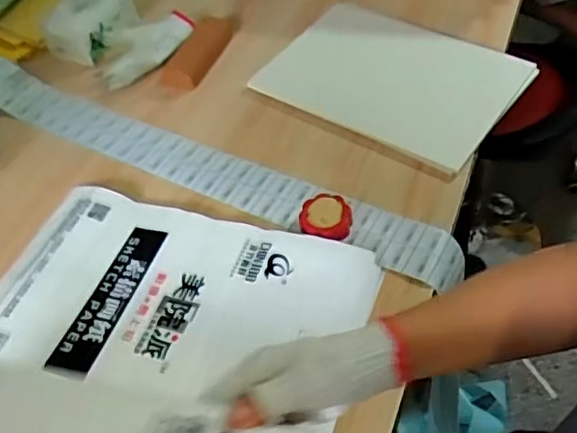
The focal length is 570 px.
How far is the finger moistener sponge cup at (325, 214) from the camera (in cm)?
73.6
